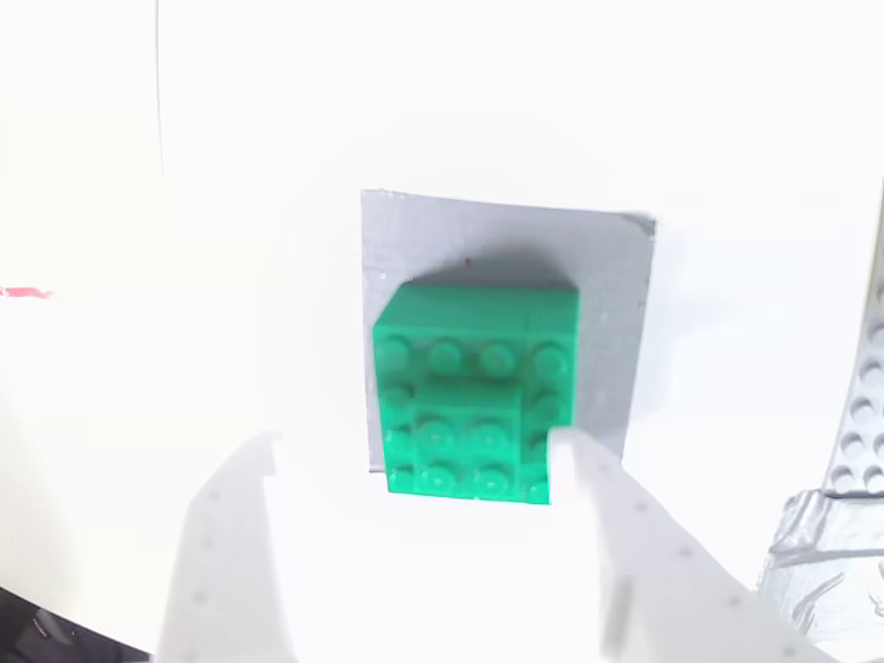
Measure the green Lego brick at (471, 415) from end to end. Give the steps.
True size: about 3.5 cm
Edges: (468, 498), (477, 288)
Apparent size = sqrt((477 - 468)^2 + (498 - 288)^2) = 210 px
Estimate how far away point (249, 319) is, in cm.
14.0
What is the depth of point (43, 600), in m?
0.198
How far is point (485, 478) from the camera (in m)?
0.114
